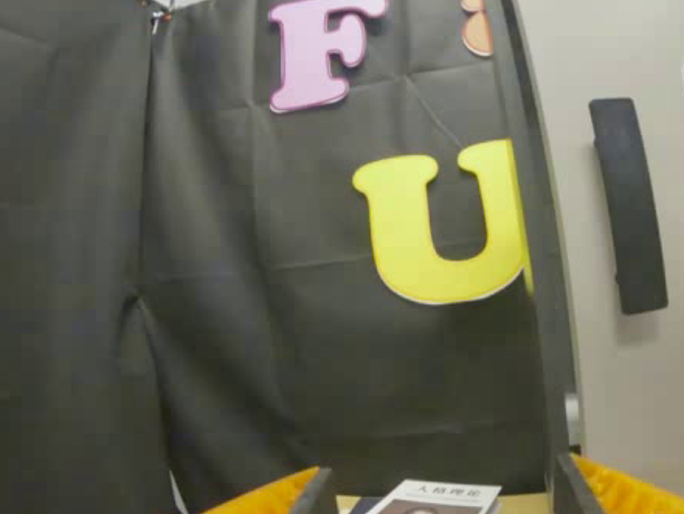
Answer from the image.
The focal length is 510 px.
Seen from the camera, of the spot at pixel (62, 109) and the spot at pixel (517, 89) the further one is the spot at pixel (62, 109).
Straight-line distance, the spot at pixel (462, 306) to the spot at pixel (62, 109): 959 mm.
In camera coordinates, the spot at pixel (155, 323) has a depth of 1055 mm.
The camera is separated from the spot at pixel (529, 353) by 861 mm.
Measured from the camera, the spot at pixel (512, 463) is 865 mm away.
